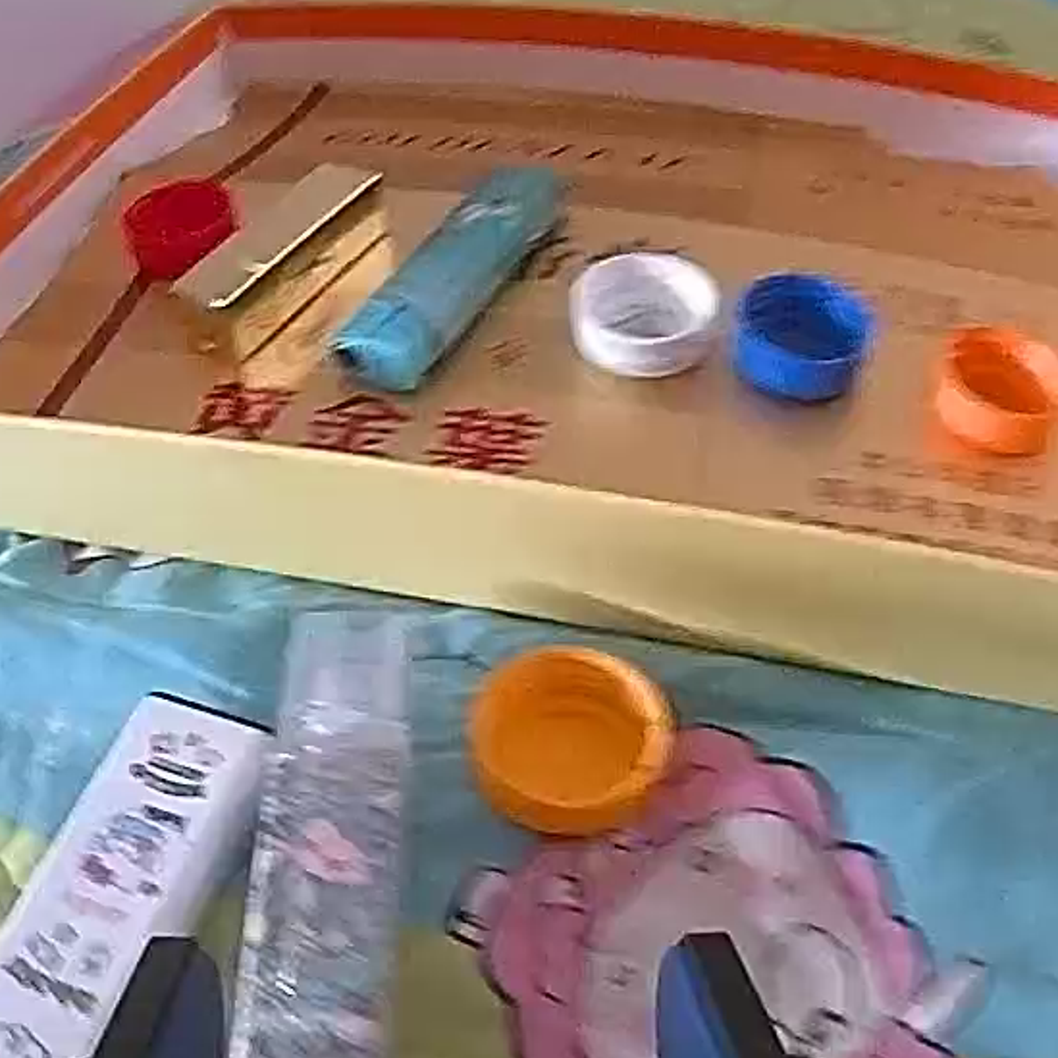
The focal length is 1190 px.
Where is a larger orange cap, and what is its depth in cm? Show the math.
Location: (573, 739)
Opposite edges: (467, 742), (675, 742)
Span in pixels = 675 - 467 = 208 px
True span ≈ 3.3 cm
Distance from the camera = focal length * true span / span in pixels = 1190 * 3.3 / 208 = 18.9 cm
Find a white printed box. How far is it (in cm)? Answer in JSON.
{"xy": [97, 885], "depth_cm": 17.3}
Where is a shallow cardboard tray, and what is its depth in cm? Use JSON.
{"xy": [461, 530], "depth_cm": 20.0}
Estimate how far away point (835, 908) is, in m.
0.172
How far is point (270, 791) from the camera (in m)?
0.173
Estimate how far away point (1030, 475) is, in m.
0.228
